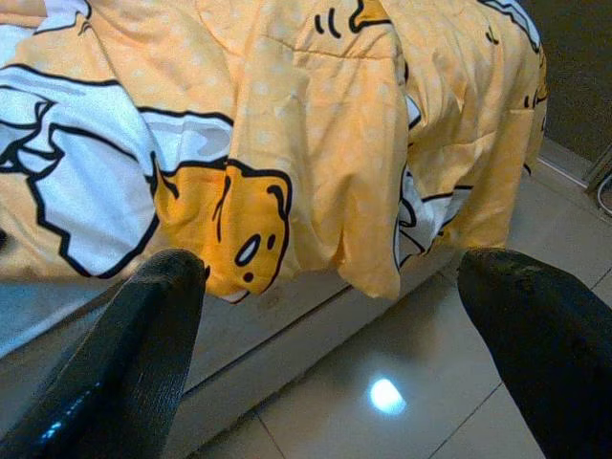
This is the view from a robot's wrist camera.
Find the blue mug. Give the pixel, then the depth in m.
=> I can't spot any blue mug.
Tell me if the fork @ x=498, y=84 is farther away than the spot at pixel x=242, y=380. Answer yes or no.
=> I can't see the fork here.
